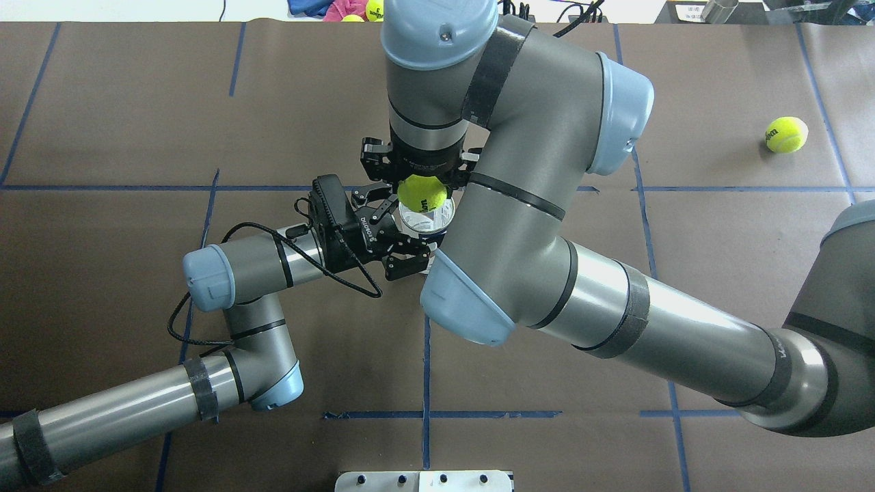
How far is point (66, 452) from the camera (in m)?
0.516
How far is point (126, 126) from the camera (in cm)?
93.9
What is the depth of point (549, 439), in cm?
74.4
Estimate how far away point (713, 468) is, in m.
0.733
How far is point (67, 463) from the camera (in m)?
0.520
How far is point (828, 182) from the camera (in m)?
0.907
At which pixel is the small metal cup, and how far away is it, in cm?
(714, 11), 107.7 cm
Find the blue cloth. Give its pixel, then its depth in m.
(316, 8), 1.173 m
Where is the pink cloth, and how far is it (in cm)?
(338, 9), 115.5 cm
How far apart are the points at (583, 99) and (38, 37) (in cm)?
123.9
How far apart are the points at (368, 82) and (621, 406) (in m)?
0.767
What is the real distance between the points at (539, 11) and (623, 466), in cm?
103.5
